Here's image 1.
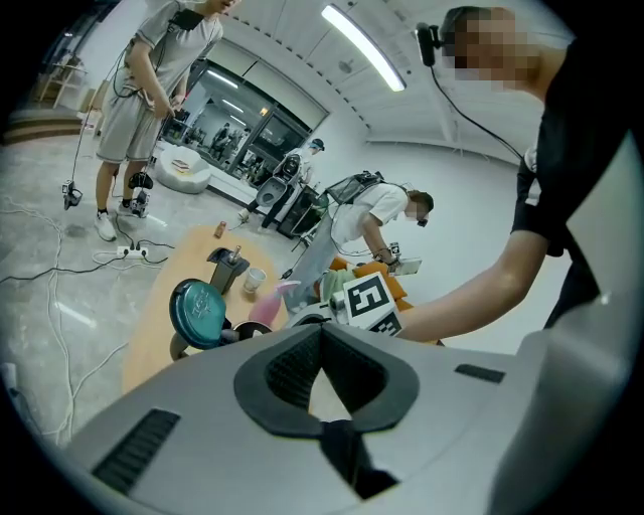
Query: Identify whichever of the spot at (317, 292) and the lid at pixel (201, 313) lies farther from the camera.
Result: The spot at (317, 292).
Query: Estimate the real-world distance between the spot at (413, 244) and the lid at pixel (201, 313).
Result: Around 76.1in.
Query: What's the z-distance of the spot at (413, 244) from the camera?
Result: Around 64.0in.
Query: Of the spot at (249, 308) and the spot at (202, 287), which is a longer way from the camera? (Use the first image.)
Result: The spot at (249, 308).
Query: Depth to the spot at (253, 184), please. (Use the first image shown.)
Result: Around 105.9in.
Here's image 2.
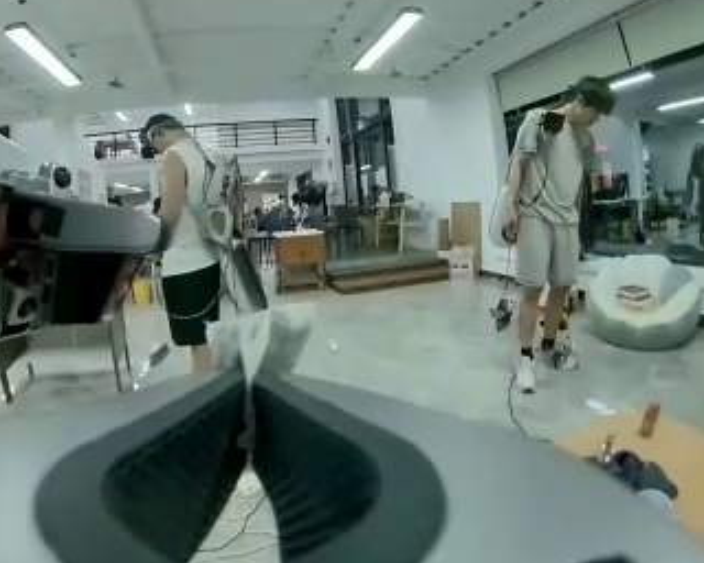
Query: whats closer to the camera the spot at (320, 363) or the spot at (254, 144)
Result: The spot at (320, 363).
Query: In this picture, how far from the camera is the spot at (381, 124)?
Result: Around 186.6in.
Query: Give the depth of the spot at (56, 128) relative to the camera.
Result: Around 106.3in.
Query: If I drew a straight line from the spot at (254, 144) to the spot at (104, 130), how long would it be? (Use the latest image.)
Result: Around 88.6in.
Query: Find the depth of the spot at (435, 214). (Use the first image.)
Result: Around 59.5in.
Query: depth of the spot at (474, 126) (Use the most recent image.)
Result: Around 159.5in.
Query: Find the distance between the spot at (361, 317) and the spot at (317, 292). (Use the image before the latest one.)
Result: Around 58.1in.
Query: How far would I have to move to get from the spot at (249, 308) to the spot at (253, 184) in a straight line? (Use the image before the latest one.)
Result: Around 113.3in.
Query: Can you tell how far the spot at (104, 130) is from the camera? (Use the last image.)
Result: Around 134.9in.
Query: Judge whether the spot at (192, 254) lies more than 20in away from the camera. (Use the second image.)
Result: Yep.
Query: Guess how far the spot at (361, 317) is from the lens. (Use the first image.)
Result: Around 6.5in.
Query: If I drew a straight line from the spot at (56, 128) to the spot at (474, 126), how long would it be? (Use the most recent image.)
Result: Around 212.5in.
